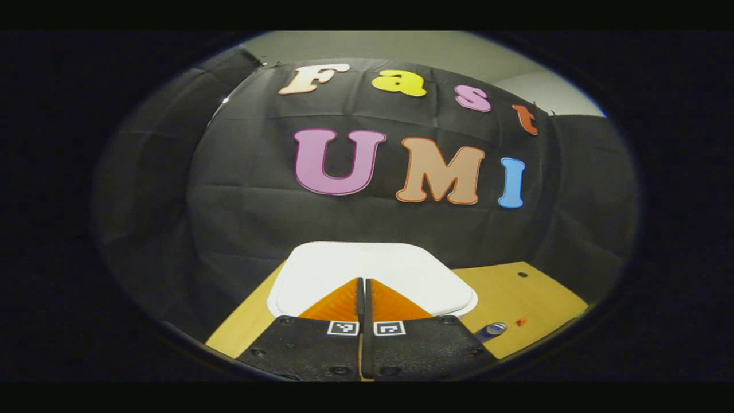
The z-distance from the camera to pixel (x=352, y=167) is 23.6 in.
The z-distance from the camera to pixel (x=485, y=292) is 19.6 in.
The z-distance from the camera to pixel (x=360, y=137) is 22.8 in.
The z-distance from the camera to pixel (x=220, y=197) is 21.7 in.
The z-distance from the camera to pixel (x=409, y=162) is 23.6 in.
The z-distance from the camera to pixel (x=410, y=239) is 26.2 in.
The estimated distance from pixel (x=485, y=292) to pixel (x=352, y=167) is 28.3 in.
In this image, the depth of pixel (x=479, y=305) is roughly 17.0 in.
